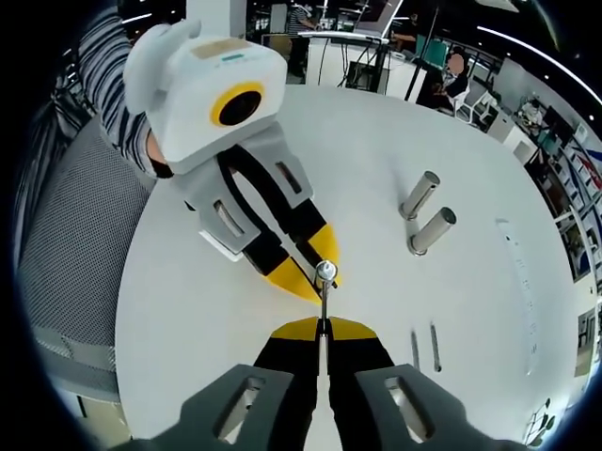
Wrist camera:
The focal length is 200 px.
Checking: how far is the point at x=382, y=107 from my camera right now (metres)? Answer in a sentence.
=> In camera coordinates, the point at x=382, y=107 has a depth of 0.401 metres.
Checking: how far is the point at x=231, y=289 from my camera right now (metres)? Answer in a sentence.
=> In camera coordinates, the point at x=231, y=289 has a depth of 0.165 metres.
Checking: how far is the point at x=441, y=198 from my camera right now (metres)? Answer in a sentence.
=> In camera coordinates, the point at x=441, y=198 has a depth of 0.253 metres.
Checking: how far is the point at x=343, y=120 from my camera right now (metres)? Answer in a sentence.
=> In camera coordinates, the point at x=343, y=120 has a depth of 0.334 metres.
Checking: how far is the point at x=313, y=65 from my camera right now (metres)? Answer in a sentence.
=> In camera coordinates, the point at x=313, y=65 has a depth of 1.477 metres.
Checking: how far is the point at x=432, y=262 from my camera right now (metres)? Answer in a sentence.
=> In camera coordinates, the point at x=432, y=262 has a depth of 0.197 metres.
